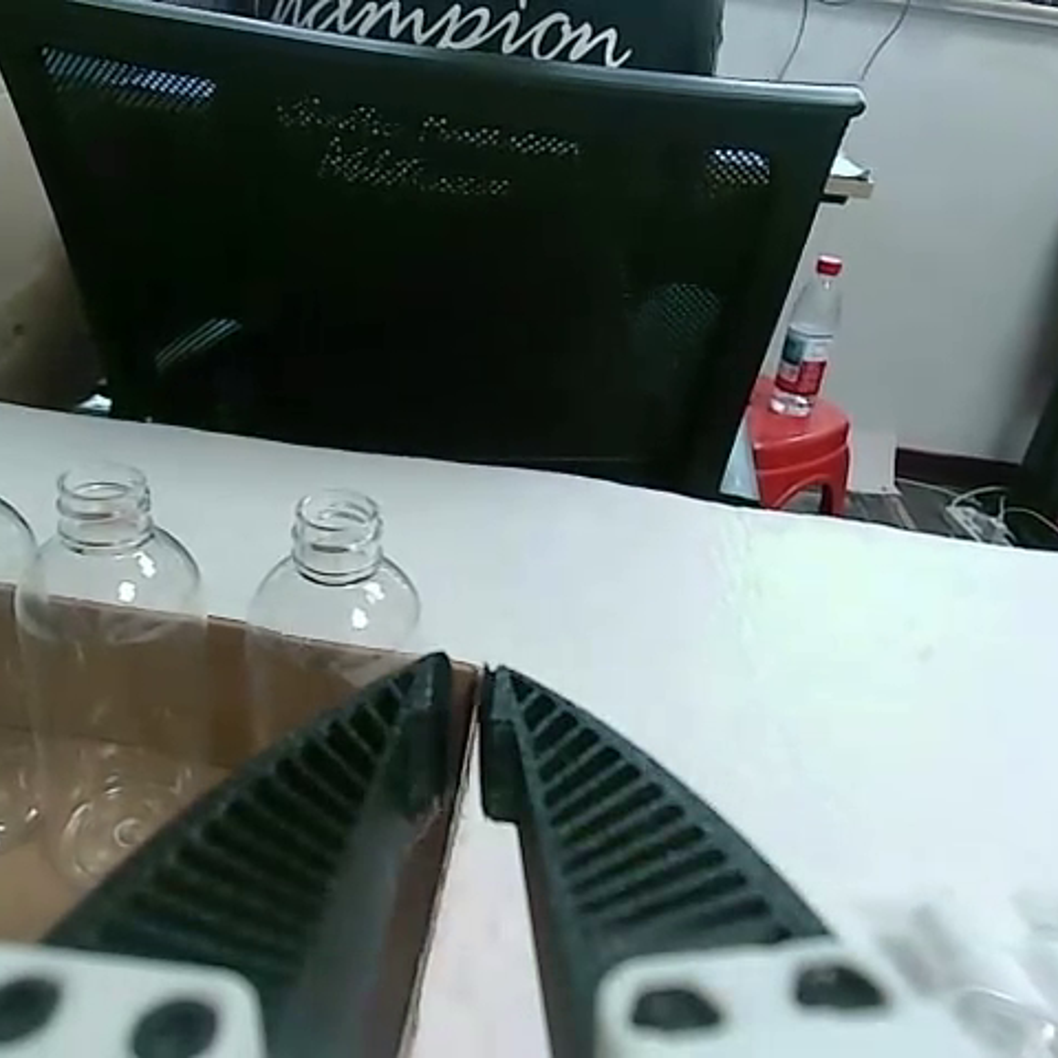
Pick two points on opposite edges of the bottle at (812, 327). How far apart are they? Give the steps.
True size ≈ 22.1 cm
Endpoints: (788, 413), (833, 256)
Size in pixels = √((833 - 788)² + (413 - 256)²) = 163 px
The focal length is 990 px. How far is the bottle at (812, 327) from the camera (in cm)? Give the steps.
Depth = focal length · true size / size in pixels = 990 · 22.1 / 163 = 134.2 cm
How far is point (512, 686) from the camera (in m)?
0.14
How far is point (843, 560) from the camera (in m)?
0.45
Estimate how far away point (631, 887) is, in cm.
9.4
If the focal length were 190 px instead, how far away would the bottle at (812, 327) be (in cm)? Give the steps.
Depth = focal length · true size / size in pixels = 190 · 22.1 / 163 = 25.8 cm
